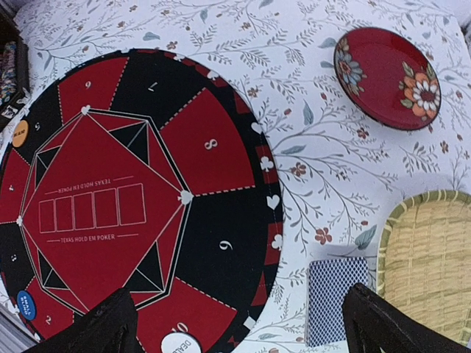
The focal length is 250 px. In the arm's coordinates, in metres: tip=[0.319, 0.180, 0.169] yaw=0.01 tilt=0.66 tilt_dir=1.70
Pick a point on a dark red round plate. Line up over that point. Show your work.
Dark red round plate: pixel (385, 73)
Where the gripper would land: (253, 258)
Gap right in the picture ≈ 0.182 m
Gap up in the picture ≈ 0.213 m
Picture right, in the arm's axes = (cos(yaw), sin(yaw)) = (cos(0.01), sin(0.01)) = (1.000, 0.010)
Picture up, in the arm's axes = (-sin(yaw), cos(yaw)) = (-0.010, 1.000)
Move = gap right * picture right + gap up * picture up = 0.182 * (1.000, 0.010) + 0.213 * (-0.010, 1.000) = (0.180, 0.215) m
Target = tip + move = (0.319, 0.180) + (0.180, 0.215) = (0.499, 0.395) m
Length of the move = sqrt(0.180^2 + 0.215^2) = 0.280 m
Lined up already (within 0.02 m)? 0.280 >= 0.02, so no
